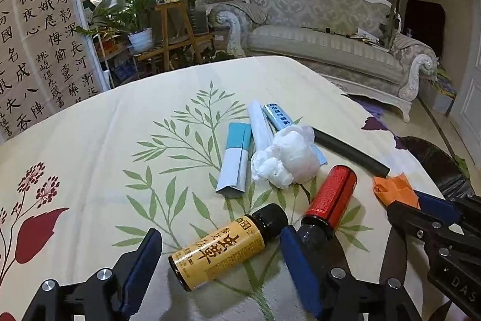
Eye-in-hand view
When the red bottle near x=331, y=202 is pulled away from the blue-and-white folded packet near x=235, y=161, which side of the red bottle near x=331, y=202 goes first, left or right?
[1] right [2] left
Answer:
1
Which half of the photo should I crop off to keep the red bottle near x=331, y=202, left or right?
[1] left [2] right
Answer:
1
